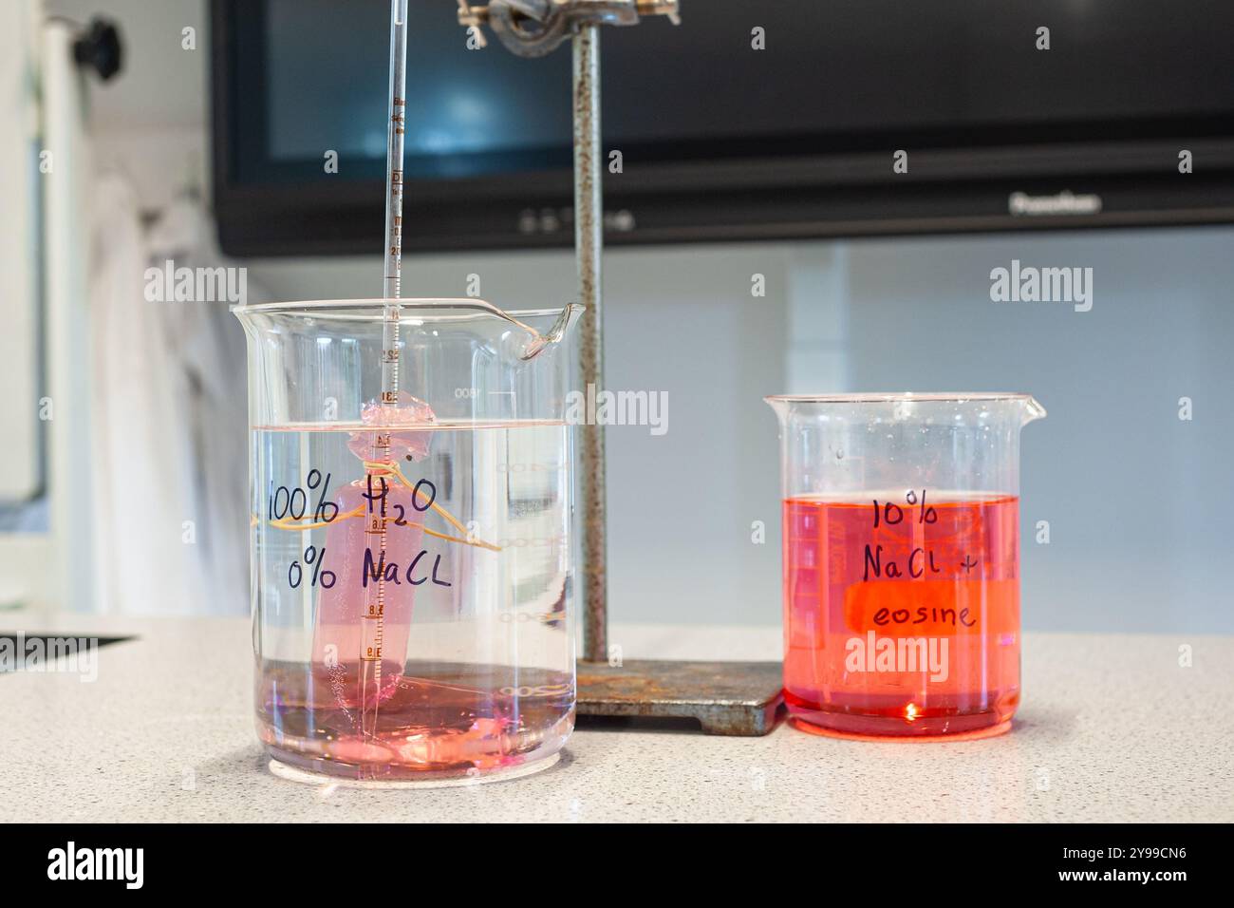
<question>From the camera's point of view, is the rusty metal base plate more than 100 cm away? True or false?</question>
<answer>false</answer>
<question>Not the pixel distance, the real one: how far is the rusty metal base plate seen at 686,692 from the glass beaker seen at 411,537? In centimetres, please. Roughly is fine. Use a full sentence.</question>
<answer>The direct distance between the rusty metal base plate seen at 686,692 and the glass beaker seen at 411,537 works out to 14 cm.</answer>
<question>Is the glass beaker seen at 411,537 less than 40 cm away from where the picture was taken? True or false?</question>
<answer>false</answer>
